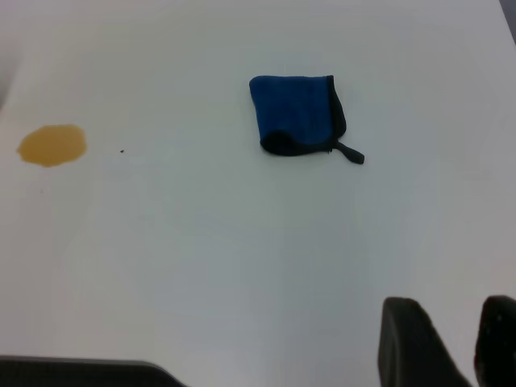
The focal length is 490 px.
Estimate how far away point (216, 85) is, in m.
0.65
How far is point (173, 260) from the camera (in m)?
0.52
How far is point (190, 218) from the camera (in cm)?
54.5
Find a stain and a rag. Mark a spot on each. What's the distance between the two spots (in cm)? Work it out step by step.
Stain: pixel (53, 145), depth: about 59.7 cm
Rag: pixel (294, 113), depth: about 60.5 cm
Difference across the image: about 29.5 cm
Depth difference = 60.5 - 59.7 = 0.8 cm
Total distance = sqrt(difference across the image^2 + depth difference^2) = sqrt(29.5^2 + 0.8^2) = 29.5 cm
